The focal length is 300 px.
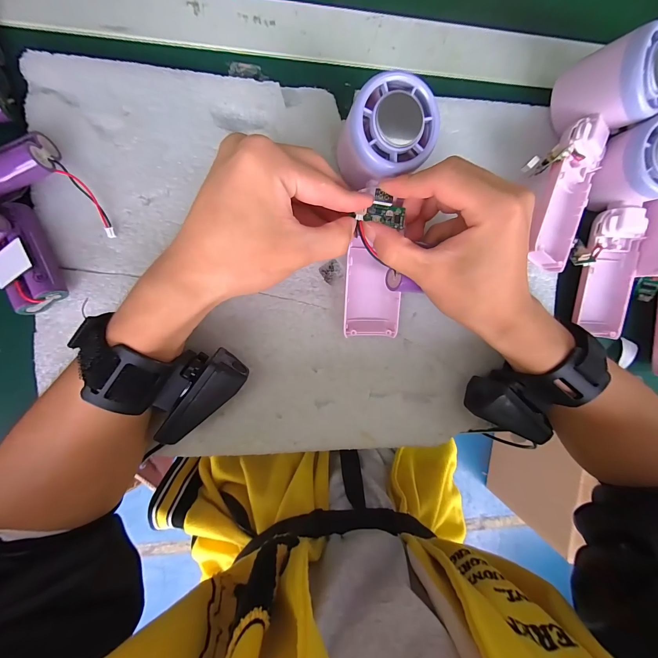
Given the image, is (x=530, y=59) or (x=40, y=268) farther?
(x=530, y=59)

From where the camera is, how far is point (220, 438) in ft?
0.784

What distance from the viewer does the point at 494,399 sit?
8.79 inches

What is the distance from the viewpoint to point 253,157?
142mm

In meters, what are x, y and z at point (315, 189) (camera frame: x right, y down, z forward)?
(-0.008, -0.076, 0.164)

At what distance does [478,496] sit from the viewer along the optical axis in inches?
42.92

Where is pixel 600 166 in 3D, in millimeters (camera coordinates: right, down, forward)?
(210, -126, 233)

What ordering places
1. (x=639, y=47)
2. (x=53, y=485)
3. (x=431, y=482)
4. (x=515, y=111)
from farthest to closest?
(x=431, y=482) > (x=515, y=111) > (x=639, y=47) > (x=53, y=485)

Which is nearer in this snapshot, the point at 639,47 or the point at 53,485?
the point at 53,485

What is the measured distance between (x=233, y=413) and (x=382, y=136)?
221 mm

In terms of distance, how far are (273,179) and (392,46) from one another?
7.58 inches

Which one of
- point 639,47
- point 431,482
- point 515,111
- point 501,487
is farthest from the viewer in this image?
point 501,487

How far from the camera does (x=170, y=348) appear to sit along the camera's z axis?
0.177 meters

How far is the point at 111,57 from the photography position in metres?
0.207

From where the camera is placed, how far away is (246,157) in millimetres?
142

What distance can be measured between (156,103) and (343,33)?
15.2cm

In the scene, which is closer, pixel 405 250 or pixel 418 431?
pixel 405 250

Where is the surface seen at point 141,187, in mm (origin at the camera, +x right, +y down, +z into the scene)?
(-134, -102, 217)

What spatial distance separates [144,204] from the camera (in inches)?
8.57

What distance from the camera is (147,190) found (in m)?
0.218

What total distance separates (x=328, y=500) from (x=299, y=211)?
12.74 inches

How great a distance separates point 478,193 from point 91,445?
0.265m
